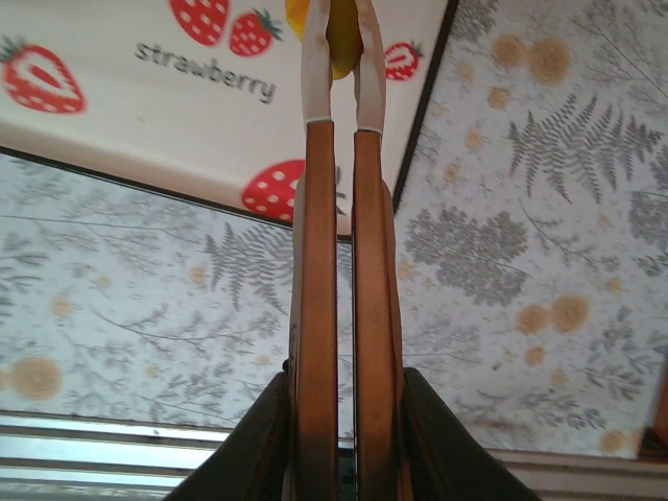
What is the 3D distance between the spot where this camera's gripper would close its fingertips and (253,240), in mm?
268

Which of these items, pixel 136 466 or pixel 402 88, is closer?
pixel 402 88

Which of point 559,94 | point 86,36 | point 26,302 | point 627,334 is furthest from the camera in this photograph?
point 627,334

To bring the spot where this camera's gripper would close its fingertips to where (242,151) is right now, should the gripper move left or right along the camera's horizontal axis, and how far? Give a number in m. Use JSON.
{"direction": "left", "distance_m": 0.078}

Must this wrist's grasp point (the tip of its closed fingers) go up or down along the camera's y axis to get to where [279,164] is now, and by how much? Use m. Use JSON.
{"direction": "up", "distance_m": 0.107}

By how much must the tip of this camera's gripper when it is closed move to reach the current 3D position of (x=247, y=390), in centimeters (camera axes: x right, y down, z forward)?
(-8.2, 9.3, 27.5)

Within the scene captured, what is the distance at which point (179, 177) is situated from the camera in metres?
0.33

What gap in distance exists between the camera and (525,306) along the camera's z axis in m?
0.39

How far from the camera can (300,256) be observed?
90mm

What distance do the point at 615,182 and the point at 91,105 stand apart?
0.47 m

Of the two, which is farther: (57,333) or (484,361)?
(484,361)

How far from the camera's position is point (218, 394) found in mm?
368

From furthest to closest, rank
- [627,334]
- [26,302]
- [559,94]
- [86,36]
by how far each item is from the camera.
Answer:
[627,334] > [559,94] > [26,302] > [86,36]

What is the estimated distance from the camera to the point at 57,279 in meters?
0.33

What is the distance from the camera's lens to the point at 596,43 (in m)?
0.36

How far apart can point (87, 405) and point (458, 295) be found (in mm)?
348

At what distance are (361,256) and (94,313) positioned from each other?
33.3 cm

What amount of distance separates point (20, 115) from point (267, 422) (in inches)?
14.14

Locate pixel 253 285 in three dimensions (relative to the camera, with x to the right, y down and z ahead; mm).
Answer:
(-72, 27, 356)

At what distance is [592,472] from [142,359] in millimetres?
474

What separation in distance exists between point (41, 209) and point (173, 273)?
11.5 centimetres

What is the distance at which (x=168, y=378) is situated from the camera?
359 millimetres

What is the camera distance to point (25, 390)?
0.34 m

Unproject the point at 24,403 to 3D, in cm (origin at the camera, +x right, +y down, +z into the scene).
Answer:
(-26.8, 12.8, 34.7)

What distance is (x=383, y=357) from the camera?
0.267ft

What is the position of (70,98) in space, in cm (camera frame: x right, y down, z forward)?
(-20.5, -12.1, 31.1)
